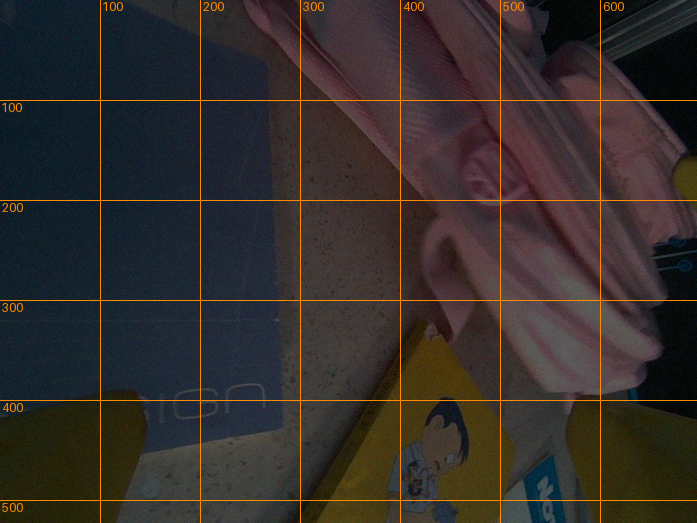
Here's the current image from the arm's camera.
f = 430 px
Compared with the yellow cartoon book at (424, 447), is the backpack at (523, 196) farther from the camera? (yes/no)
no

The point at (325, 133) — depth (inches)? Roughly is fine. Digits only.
11

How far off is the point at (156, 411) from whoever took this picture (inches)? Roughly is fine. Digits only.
7

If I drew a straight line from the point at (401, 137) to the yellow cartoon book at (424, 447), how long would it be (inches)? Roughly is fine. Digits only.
8

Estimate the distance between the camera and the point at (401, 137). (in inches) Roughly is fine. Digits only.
8

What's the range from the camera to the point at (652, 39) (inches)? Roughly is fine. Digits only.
25

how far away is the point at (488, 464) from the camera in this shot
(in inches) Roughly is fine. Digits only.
13

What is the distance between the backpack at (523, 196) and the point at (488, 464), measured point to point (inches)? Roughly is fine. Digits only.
8

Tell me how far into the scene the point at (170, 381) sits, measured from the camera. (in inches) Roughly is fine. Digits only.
7

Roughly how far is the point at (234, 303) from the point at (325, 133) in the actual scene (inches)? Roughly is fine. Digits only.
5

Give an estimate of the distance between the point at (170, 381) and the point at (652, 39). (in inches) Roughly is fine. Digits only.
31

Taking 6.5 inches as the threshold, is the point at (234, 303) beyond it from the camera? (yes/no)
yes

